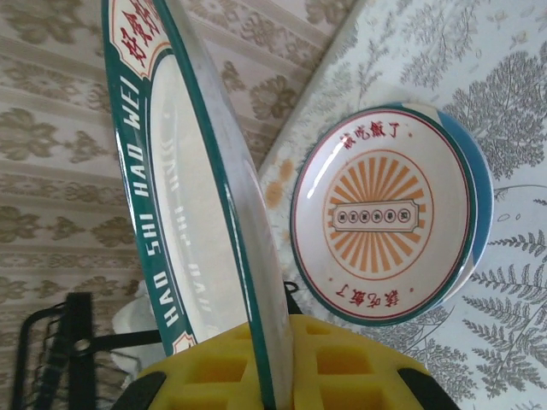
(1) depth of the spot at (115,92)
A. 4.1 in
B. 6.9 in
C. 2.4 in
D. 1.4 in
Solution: B. 6.9 in
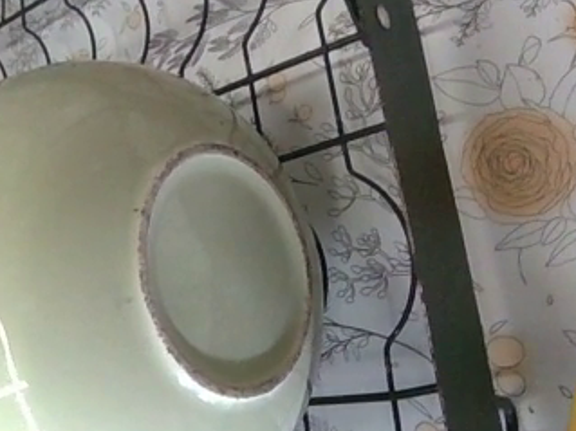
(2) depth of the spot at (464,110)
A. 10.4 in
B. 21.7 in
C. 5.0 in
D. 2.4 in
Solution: A. 10.4 in
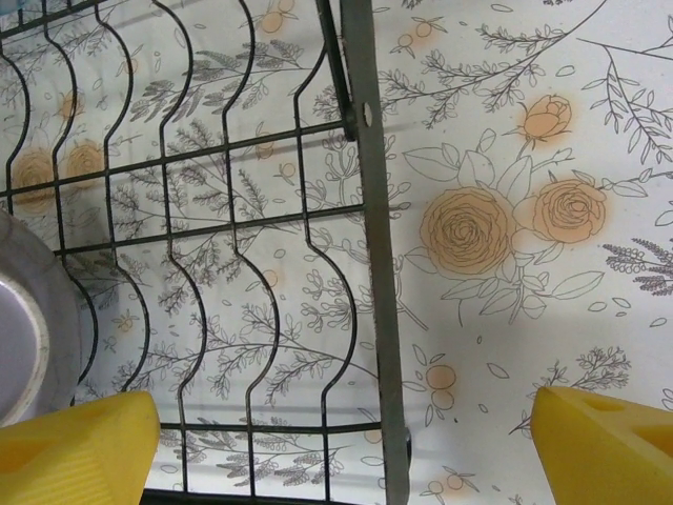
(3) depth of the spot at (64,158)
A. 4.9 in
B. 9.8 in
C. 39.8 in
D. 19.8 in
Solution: B. 9.8 in
